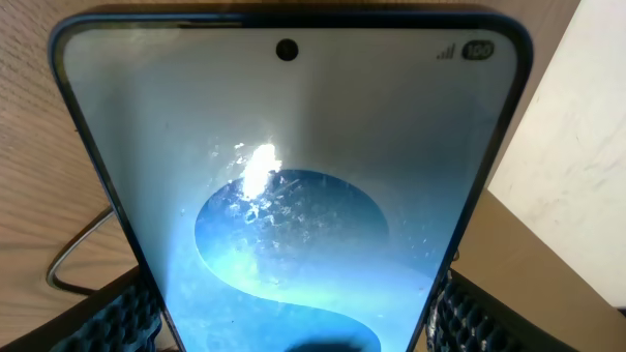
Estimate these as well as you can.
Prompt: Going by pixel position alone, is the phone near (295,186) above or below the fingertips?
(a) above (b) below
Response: (a) above

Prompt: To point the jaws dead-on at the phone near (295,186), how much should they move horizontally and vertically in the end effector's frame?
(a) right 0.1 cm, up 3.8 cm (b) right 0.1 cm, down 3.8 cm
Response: (a) right 0.1 cm, up 3.8 cm

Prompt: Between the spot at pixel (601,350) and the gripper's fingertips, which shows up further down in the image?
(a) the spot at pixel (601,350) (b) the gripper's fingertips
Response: (a) the spot at pixel (601,350)

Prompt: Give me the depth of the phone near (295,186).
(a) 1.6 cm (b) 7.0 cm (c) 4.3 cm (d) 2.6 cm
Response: (b) 7.0 cm

